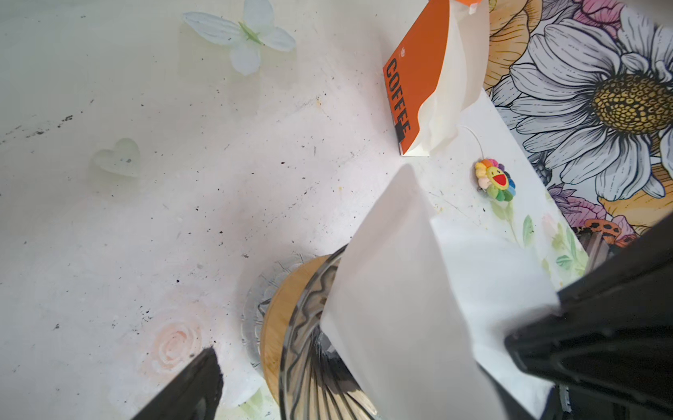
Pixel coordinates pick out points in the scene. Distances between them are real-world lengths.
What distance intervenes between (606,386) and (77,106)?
1.189 ft

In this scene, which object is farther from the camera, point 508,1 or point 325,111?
point 508,1

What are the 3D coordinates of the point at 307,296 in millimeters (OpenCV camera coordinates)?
(-12, 33, 112)

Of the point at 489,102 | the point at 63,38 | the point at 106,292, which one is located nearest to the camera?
the point at 106,292

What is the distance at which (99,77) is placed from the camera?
0.786 feet

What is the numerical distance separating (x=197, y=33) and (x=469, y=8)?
0.28m

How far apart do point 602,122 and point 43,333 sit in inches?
29.38

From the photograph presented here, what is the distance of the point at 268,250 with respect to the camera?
27.0 centimetres

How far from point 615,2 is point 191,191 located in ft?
1.96

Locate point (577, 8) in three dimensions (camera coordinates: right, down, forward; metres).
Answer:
(0.362, -0.282, 0.408)

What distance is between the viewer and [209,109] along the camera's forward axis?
0.899 ft

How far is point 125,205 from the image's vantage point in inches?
8.99

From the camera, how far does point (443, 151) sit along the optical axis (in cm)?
40.7

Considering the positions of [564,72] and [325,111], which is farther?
[564,72]

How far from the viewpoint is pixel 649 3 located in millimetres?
363

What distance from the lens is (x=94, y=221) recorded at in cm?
21.8

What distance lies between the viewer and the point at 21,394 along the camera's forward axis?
182mm

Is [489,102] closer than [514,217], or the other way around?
[514,217]

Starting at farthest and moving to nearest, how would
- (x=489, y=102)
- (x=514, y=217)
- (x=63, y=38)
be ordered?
(x=489, y=102), (x=514, y=217), (x=63, y=38)

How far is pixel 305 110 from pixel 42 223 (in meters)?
0.25

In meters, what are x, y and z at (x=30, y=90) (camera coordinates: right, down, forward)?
(-0.248, -0.090, 0.217)

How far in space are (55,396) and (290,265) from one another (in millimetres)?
187

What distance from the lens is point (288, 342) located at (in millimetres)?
103
